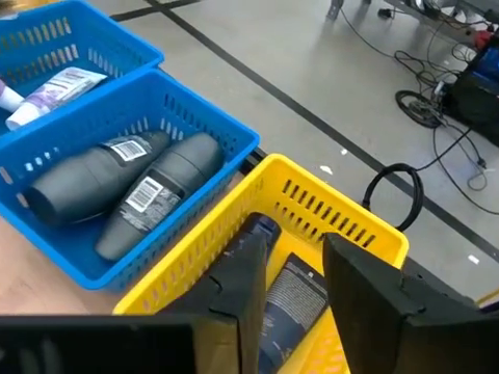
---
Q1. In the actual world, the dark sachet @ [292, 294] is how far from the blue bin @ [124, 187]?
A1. Around 0.14 m

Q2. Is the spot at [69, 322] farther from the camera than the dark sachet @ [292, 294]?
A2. No

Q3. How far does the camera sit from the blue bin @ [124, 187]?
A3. Around 0.24 m

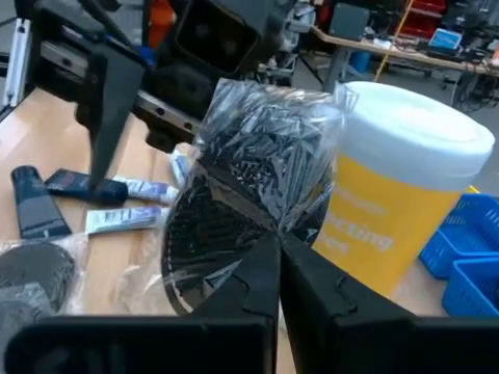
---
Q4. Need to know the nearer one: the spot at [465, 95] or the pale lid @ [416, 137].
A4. The pale lid @ [416, 137]

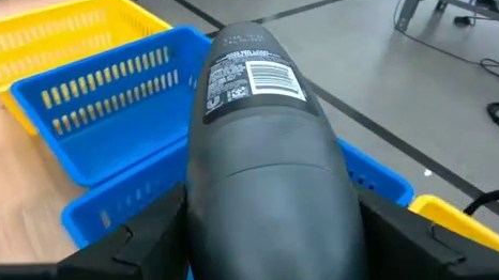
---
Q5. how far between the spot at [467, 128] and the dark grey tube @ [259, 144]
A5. Around 1.93 m

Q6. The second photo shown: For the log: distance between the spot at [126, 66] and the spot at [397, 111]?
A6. Around 0.17 m

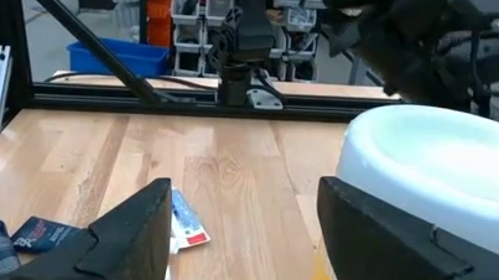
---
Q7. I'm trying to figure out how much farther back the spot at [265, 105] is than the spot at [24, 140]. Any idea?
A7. Around 0.15 m

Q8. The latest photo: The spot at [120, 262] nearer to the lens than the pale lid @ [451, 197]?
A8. Yes

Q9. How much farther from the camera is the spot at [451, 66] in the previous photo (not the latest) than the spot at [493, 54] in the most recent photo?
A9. 1.76 m

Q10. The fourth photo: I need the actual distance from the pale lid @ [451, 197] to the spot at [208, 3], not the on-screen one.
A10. Around 2.31 m

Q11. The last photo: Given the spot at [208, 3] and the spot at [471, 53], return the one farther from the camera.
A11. The spot at [208, 3]

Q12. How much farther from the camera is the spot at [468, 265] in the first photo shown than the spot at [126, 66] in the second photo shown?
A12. 1.15 m

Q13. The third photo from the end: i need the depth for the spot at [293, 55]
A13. Around 2.23 m

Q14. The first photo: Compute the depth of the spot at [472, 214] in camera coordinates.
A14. Around 1.52 m

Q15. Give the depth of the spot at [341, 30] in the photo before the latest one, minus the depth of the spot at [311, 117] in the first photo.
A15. 0.69 m

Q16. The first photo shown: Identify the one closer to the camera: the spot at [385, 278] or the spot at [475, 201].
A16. The spot at [385, 278]

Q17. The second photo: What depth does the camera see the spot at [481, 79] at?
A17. Around 2.90 m

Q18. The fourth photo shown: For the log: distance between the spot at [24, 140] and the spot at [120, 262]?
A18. Around 0.58 m

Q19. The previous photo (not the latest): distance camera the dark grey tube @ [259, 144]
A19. Around 0.08 m

